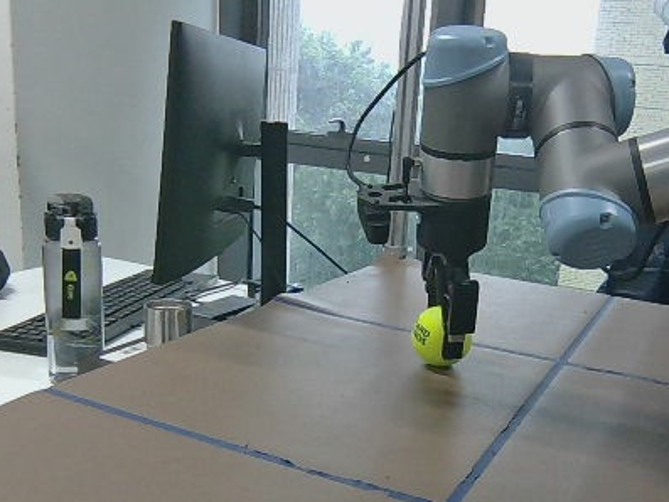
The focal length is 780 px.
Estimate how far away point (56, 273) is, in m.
0.956
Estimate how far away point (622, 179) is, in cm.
64.9
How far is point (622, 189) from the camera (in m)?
0.650
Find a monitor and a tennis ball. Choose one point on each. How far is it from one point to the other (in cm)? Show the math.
Monitor: pixel (213, 117), depth ≈ 108.2 cm
Tennis ball: pixel (427, 336), depth ≈ 85.5 cm
Offset across the image ≈ 41.5 cm
Depth offset = 108.2 - 85.5 = 22.7 cm
Total distance = sqrt(offset across the image^2 + depth offset^2) = sqrt(41.5^2 + 22.7^2) = 47.3 cm
